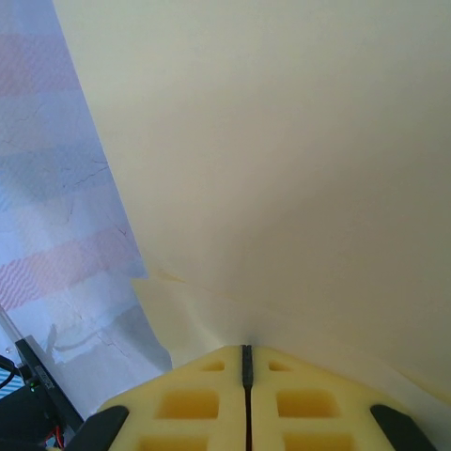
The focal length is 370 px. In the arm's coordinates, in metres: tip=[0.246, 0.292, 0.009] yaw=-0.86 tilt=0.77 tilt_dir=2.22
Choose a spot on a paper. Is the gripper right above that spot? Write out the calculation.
Paper: at (327, 163)
Spot straight below the gripper: (255, 360)
Offset right in the image ≈ 0.019 m
Offset up in the image ≈ 0.055 m
Image right, in the arm's axes = (cos(yaw), sin(yaw)) = (cos(-0.86), sin(-0.86)) = (0.652, -0.758)
Image up, in the arm's axes = (-sin(yaw), cos(yaw)) = (0.758, 0.652)
Move = offset right * image right + offset up * image up = 0.019 * (0.652, -0.758) + 0.055 * (0.758, 0.652) = (0.054, 0.021) m
Goal = tip + move = (0.246, 0.292) + (0.054, 0.021) = (0.300, 0.313) m
Distance to move = sqrt(0.054^2 + 0.021^2) = 0.058 m
Lined up (within 0.02 m)? 0.058 >= 0.02, so no
